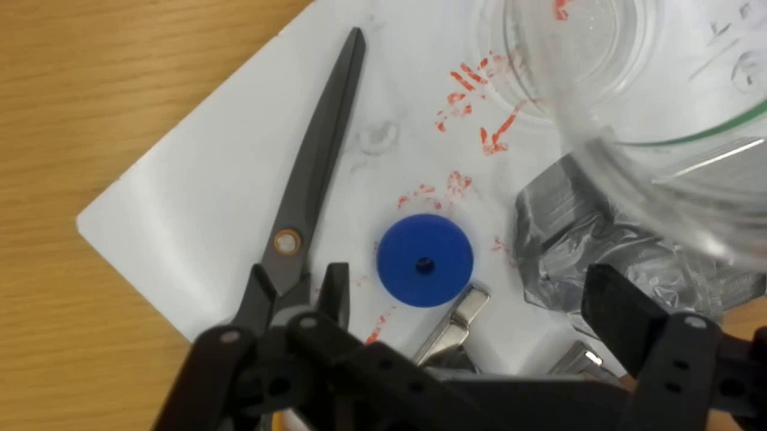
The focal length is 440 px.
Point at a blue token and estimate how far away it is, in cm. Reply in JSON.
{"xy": [424, 259], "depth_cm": 17.4}
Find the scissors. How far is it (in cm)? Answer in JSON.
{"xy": [278, 288], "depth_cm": 17.5}
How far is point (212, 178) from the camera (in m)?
0.171
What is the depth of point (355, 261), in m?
0.179
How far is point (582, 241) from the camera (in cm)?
17.4
